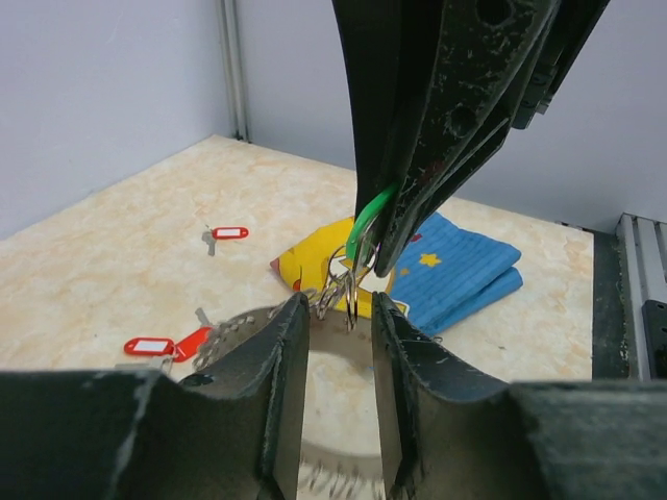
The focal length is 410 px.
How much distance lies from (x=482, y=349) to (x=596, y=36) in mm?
442

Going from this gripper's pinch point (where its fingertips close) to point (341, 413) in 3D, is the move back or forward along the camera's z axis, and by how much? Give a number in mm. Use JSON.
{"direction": "forward", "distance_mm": 204}

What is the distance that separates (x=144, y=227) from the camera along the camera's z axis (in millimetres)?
563

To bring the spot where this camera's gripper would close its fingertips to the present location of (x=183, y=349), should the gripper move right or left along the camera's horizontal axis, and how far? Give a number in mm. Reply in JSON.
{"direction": "left", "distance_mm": 153}

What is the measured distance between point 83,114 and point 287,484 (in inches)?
26.20

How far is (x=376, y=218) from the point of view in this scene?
139 millimetres

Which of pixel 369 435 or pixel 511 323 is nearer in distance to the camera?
pixel 369 435

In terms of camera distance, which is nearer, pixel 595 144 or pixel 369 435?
pixel 369 435

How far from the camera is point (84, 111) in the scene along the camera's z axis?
58.3cm

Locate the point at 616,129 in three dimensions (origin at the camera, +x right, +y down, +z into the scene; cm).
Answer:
(39.6, -17.2, 57.4)

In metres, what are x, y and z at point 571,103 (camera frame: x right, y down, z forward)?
(0.336, -0.212, 0.581)

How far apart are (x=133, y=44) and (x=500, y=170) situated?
2.018ft

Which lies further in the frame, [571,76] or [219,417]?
[571,76]

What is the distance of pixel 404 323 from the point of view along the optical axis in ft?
0.371

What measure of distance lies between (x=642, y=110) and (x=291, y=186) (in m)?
0.513

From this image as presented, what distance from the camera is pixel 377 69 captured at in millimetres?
113

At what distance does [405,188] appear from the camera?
0.135 m

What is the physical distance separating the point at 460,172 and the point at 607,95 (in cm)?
54.4

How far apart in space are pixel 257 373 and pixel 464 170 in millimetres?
118

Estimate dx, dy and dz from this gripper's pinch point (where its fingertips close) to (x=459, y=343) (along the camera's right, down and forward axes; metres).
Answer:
(0.123, 0.076, 0.269)

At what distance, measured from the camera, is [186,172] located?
0.698 m

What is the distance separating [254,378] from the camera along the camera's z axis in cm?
7.5

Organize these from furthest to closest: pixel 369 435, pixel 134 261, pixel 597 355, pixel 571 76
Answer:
pixel 571 76 > pixel 134 261 > pixel 597 355 > pixel 369 435

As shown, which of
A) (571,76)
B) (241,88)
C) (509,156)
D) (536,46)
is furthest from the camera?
(241,88)

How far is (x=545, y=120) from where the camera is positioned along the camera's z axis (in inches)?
23.92

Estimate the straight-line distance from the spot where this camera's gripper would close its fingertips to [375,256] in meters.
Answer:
0.025

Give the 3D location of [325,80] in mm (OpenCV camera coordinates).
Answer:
(-24, -308, 736)
